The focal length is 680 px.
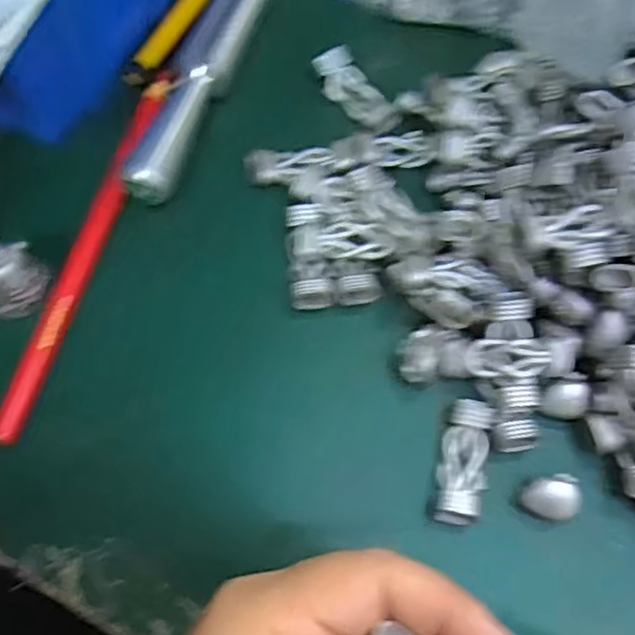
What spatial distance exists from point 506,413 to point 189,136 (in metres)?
0.17

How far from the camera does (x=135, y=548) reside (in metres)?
0.24

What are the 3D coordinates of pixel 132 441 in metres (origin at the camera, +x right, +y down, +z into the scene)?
(-0.069, 0.046, 0.253)

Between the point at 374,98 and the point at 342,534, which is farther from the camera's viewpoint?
the point at 374,98

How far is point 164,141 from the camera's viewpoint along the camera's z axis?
0.28 meters

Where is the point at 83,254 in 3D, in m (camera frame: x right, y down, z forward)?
(-0.093, -0.025, 0.269)

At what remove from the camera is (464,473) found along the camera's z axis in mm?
254

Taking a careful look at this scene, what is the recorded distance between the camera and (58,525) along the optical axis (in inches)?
9.58

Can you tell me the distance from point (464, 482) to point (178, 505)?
106 millimetres

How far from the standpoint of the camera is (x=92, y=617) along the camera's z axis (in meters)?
0.23

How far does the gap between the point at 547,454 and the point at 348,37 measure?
0.21m

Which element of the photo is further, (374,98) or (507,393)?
(374,98)

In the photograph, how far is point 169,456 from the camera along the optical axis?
25.3 centimetres

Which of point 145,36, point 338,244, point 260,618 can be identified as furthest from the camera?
point 145,36

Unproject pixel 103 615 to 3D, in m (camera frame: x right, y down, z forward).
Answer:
(-0.074, 0.103, 0.236)

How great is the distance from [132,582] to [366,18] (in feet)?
0.88

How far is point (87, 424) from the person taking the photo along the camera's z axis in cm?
25.3

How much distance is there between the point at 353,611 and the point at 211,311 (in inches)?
5.24

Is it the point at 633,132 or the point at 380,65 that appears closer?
the point at 633,132

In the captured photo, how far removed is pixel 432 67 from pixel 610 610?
23.9 cm

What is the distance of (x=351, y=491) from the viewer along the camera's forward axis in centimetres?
26.2

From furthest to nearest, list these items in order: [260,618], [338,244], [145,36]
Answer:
[145,36] → [338,244] → [260,618]

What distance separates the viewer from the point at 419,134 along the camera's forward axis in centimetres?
30.0
